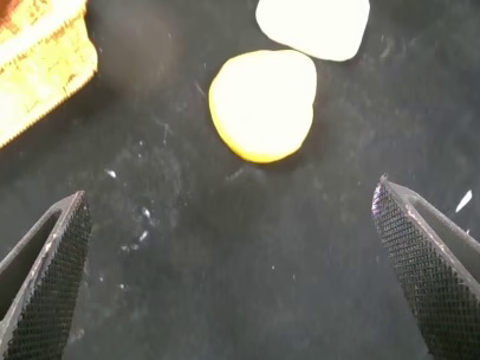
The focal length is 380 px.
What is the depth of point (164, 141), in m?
0.276
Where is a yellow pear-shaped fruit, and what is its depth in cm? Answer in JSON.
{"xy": [261, 94], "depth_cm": 24.9}
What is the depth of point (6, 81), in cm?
22.4
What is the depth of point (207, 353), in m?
0.235
